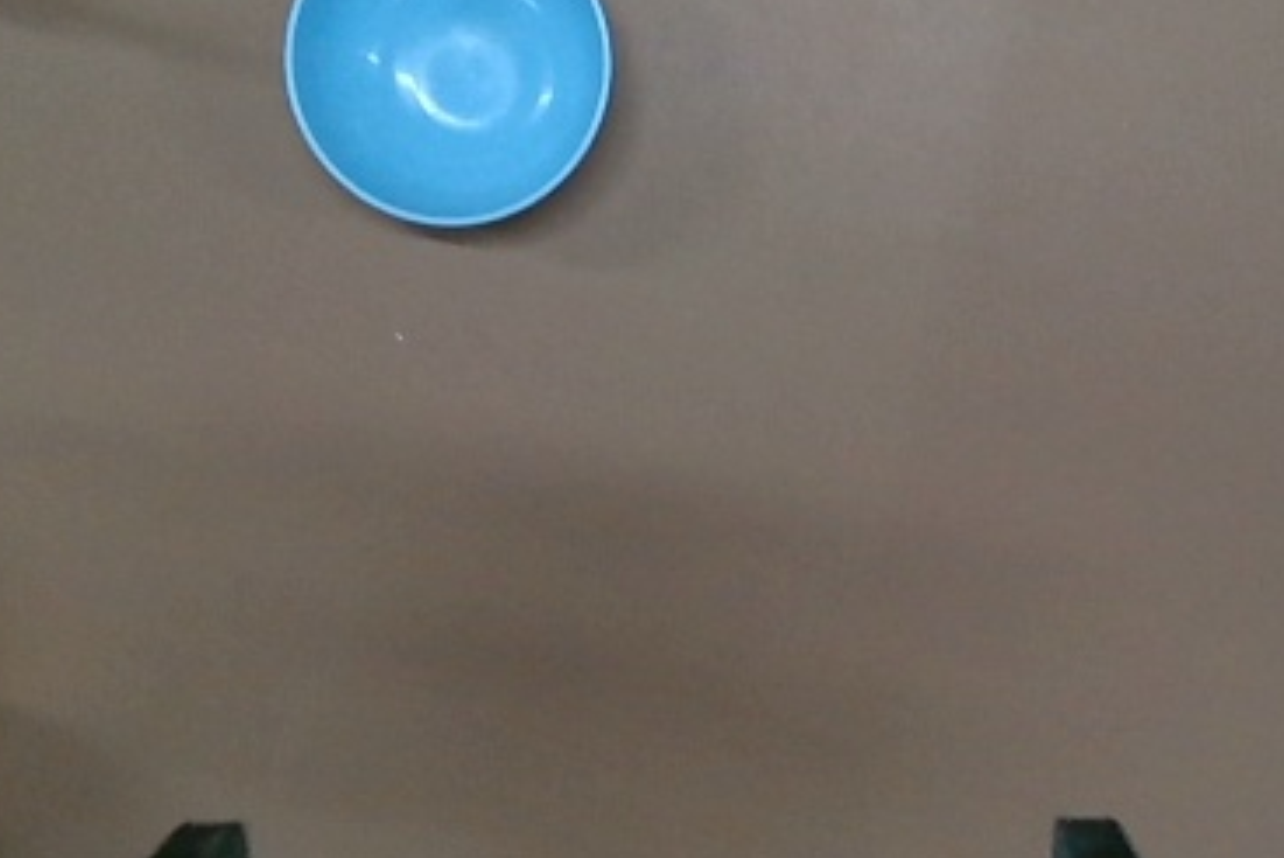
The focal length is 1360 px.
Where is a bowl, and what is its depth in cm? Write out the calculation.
Position in the image: (446, 22)
Edge pixels: (288, 61), (610, 61)
Apparent size = 610 - 288 = 322 px
Actual size ≈ 13.4 cm
Distance from the camera = focal length × actual size / apparent size = 1360 × 13.4 / 322 = 56.6 cm
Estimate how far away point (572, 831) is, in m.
0.644
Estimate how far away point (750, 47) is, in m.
0.607
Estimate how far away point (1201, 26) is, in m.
0.610
